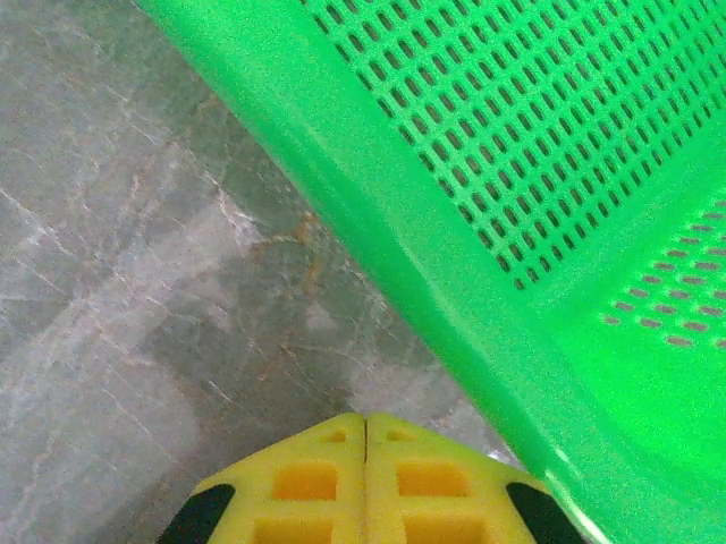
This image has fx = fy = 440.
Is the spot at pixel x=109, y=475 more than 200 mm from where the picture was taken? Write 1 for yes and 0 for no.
0

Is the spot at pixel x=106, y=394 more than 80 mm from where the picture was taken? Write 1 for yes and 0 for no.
1

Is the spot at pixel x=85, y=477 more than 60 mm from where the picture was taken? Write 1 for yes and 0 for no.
1

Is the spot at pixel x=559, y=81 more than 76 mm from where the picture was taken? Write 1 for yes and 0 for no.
1

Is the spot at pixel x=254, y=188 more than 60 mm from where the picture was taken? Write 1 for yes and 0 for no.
1

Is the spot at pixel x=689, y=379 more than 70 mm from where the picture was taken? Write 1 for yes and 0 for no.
1

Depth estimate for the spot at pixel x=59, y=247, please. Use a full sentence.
The distance between the camera and the spot at pixel x=59, y=247 comes out to 136 mm.

